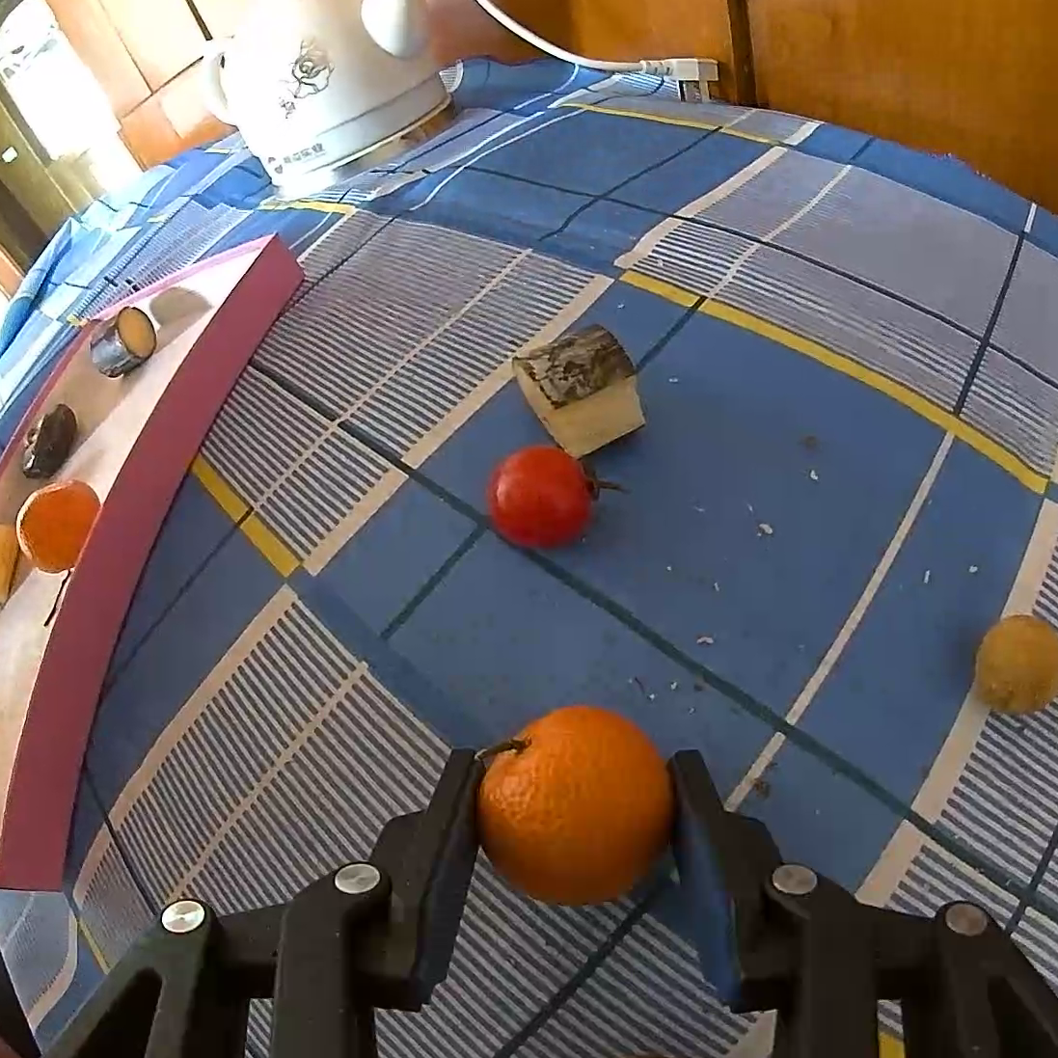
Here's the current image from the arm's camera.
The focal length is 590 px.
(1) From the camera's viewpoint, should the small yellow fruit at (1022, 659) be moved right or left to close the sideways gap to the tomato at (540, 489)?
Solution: Left
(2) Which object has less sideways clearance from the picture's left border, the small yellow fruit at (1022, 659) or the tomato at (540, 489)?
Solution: The tomato
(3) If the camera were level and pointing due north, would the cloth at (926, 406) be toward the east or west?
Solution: East
